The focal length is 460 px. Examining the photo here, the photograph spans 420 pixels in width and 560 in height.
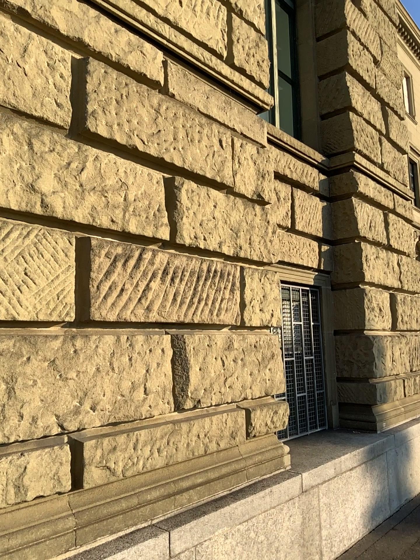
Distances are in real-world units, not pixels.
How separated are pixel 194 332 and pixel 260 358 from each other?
0.67 meters

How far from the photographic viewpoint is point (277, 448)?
3402 millimetres

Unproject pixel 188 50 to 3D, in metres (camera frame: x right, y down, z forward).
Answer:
(-0.15, -1.56, 3.25)

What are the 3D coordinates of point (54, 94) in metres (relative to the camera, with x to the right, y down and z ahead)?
(-0.80, -0.93, 2.41)

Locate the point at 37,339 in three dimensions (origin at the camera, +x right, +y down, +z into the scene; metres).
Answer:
(-0.77, 0.29, 2.09)

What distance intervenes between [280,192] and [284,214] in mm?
218

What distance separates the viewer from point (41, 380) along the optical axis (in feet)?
6.84

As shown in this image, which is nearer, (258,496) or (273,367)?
(258,496)

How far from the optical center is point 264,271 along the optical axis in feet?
11.9

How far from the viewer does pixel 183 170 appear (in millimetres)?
3051

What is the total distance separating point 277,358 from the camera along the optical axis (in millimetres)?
3535

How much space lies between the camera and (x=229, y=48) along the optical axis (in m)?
3.61

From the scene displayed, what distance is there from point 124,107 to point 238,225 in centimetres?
119

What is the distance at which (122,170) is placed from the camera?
262cm

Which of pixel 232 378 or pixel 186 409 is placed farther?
pixel 232 378

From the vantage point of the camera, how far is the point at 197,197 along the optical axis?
311 centimetres

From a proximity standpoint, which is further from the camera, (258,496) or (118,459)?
(258,496)

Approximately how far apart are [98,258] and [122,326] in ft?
1.29

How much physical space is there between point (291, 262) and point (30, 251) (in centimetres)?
299

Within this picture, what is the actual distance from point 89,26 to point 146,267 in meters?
1.38

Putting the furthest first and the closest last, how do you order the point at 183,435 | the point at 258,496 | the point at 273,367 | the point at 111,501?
1. the point at 273,367
2. the point at 258,496
3. the point at 183,435
4. the point at 111,501

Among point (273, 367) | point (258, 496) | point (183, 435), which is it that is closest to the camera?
point (183, 435)

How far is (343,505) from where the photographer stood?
3758 mm
